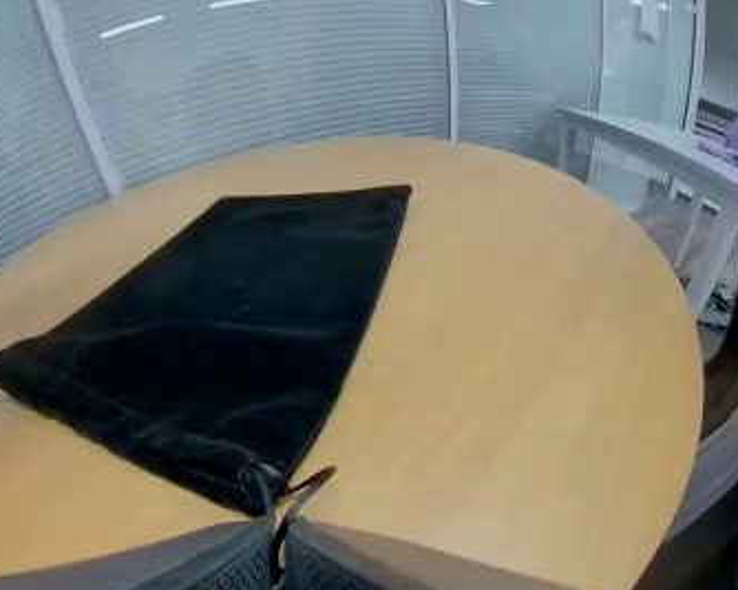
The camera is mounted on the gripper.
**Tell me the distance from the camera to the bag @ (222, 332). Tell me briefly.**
Looks like 18.4 cm.

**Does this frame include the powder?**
No.

